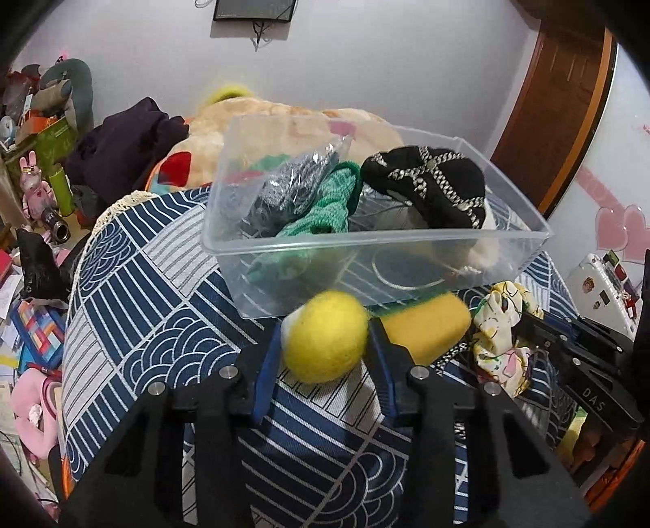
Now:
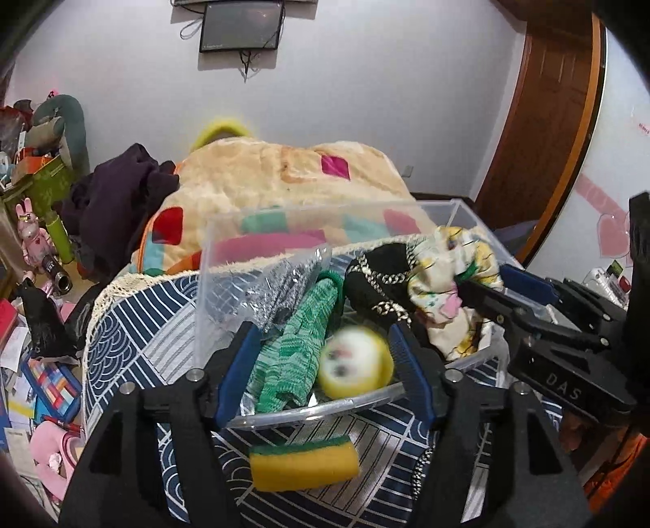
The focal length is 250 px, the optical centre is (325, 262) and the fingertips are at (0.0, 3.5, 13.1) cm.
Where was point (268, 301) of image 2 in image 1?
[286, 181]
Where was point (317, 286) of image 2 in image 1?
[336, 173]
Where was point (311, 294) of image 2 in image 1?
[331, 178]
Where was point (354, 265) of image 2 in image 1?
[371, 159]
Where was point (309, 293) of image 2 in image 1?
[328, 178]
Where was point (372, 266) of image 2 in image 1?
[388, 163]
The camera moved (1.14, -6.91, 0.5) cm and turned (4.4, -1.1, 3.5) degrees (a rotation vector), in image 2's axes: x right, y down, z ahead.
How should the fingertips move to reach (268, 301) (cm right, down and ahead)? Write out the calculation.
Same point in image 1: (286, 181)
Lens distortion: small
Without the rotation = (286, 181) rotated by (-4.4, 1.1, -3.5) degrees = (287, 204)
Parallax in y = 204 − 301 = -97 px
Pixels from centre = 204 − 262 = -58 px
Depth = (focal length × move down − pixels from centre × move ahead) / parallax = (250 × (-6.91) − (-58) × 0.5) / (-97) = (-1727.5 − (-29)) / (-97) = -1698.5 / (-97) = 17.5 cm
Right of the camera = (x − centre x) × depth / focal length = (268 − 325) × 17.5 / 250 = -4.0 cm
Down from the camera = (y − centre y) × depth / focal length = (301 − 262) × 17.5 / 250 = 2.7 cm
From the fingertips = (right, down, depth) − fingertips = (-4.0, 2.7, 17.5) − (0.0, 3.5, 13.1) = (-4.0, -0.8, 4.4) cm
Is that point where the fingertips would close? no
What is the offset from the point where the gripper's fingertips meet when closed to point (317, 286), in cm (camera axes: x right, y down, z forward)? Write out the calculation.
Same point in image 1: (336, 173)
Lens distortion: small
Without the rotation = (336, 173) rotated by (-4.4, 1.1, -3.5) degrees = (336, 193)
Parallax in y = 193 − 286 = -93 px
Pixels from centre = 193 − 262 = -69 px
Depth = (focal length × move down − pixels from centre × move ahead) / parallax = (250 × (-6.91) − (-69) × 0.5) / (-93) = (-1727.5 − (-34.5)) / (-93) = -1693 / (-93) = 18.2 cm
Right of the camera = (x − centre x) × depth / focal length = (317 − 325) × 18.2 / 250 = -0.6 cm
Down from the camera = (y − centre y) × depth / focal length = (286 − 262) × 18.2 / 250 = 1.7 cm
From the fingertips = (right, down, depth) − fingertips = (-0.6, 1.7, 18.2) − (0.0, 3.5, 13.1) = (-0.6, -1.8, 5.1) cm
Is that point where the fingertips would close? no
